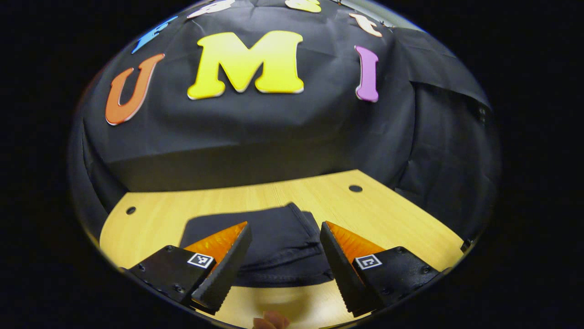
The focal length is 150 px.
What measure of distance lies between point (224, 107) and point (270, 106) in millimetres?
124

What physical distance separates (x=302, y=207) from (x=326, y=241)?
0.26m

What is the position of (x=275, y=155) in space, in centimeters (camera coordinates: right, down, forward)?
(-4.4, -3.9, 42.5)

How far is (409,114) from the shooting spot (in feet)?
1.69

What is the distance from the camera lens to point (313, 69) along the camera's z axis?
35.1cm

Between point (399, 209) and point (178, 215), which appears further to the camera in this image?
point (399, 209)

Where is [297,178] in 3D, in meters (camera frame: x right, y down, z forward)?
(0.024, 0.047, 0.502)

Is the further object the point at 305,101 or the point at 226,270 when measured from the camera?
the point at 305,101

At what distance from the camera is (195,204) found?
1.103 feet

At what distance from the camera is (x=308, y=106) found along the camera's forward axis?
1.287 ft

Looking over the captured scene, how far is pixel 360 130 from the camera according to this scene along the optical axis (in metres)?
0.49

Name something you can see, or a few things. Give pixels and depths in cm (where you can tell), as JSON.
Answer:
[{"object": "wooden table", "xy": [388, 214], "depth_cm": 33.4}, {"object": "dark jeans", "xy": [278, 244]}]

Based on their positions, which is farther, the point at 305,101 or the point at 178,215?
the point at 305,101

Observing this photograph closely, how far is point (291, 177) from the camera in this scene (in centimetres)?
49.0

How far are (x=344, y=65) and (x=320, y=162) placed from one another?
406 millimetres

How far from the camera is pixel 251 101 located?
0.34 metres

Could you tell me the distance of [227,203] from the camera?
1.211 ft

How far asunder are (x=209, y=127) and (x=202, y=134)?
27 mm
